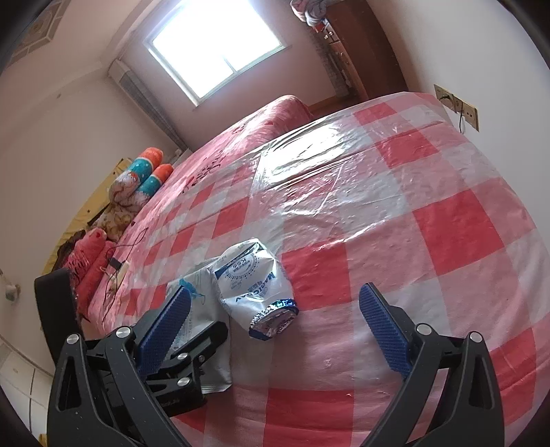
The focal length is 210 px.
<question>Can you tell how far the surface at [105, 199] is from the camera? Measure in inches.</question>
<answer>Looks like 69.8 in.</answer>
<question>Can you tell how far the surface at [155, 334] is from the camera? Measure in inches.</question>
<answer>Looks like 2.7 in.</answer>
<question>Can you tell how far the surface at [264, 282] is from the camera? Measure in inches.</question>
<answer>Looks like 5.8 in.</answer>
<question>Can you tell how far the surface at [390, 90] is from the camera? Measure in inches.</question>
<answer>Looks like 41.4 in.</answer>
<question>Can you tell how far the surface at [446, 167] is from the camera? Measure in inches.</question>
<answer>Looks like 5.3 in.</answer>
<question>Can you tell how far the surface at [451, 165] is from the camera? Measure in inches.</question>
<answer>Looks like 5.2 in.</answer>
